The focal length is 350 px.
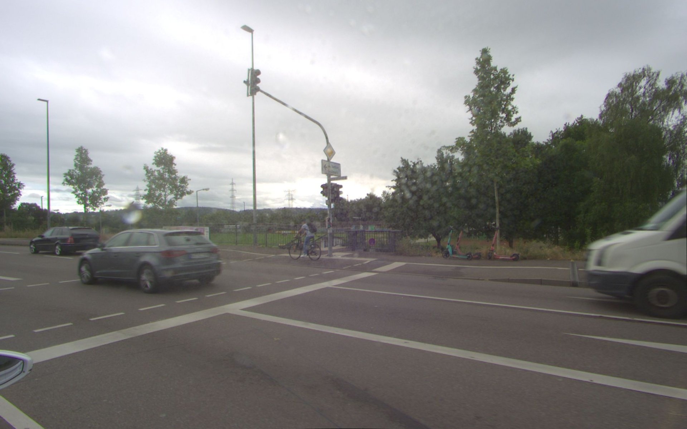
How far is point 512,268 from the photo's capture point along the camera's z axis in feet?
36.4

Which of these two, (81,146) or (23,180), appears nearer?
(81,146)

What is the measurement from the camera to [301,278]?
10142 millimetres

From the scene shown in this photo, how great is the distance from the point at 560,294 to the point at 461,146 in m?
8.97

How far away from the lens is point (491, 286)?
8.80 metres

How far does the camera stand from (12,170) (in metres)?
36.5

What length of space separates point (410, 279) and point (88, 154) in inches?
1360

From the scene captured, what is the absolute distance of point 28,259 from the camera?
15384mm

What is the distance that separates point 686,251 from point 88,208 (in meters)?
39.0

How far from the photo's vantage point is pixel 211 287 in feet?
28.3

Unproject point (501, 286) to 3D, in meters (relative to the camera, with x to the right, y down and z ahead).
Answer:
(3.98, 1.59, 8.85)

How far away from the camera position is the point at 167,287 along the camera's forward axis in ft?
25.0

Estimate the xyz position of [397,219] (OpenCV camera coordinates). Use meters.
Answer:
(6.89, -0.22, 45.46)

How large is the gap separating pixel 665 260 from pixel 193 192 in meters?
28.1

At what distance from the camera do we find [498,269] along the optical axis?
11.1m

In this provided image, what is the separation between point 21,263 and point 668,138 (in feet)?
146

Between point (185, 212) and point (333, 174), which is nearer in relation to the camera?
point (333, 174)

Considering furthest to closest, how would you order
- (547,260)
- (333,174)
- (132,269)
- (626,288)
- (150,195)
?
(150,195)
(333,174)
(547,260)
(132,269)
(626,288)

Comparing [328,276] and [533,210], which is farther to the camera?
[533,210]

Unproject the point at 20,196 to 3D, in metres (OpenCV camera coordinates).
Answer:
(-34.16, -2.50, 37.16)

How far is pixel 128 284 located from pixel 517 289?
31.9 feet

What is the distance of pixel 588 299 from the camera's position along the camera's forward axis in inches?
287

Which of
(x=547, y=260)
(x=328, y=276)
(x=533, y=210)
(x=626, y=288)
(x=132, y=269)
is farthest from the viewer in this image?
(x=533, y=210)
